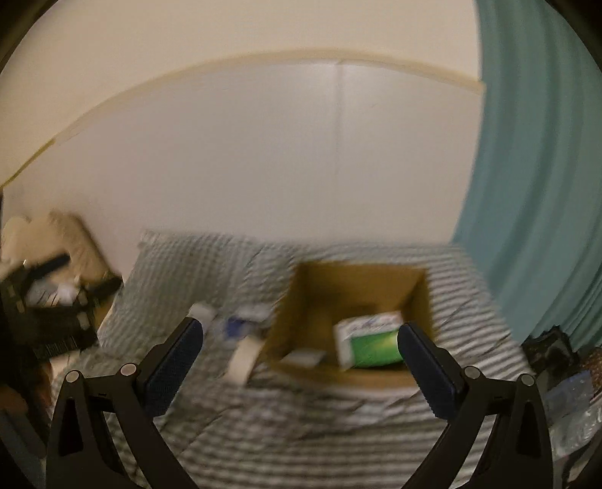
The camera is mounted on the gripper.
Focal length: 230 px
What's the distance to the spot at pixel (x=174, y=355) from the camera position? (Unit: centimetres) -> About 7.4 centimetres from the camera.
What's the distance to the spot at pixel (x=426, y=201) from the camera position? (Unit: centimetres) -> About 49.2 centimetres from the camera.
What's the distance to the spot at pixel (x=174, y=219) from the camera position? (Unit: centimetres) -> About 57.6 centimetres from the camera.
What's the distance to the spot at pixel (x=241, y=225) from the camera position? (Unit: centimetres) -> About 57.5 centimetres from the camera.
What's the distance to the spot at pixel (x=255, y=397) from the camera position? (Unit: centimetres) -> About 28.8 centimetres from the camera.
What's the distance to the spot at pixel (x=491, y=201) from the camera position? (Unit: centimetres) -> About 49.5 centimetres from the camera.
